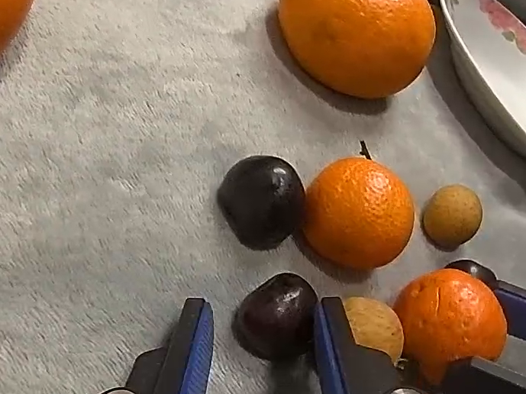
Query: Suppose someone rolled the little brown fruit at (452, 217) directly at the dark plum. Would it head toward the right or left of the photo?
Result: Left
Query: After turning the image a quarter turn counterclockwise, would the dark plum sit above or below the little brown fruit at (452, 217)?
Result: Below
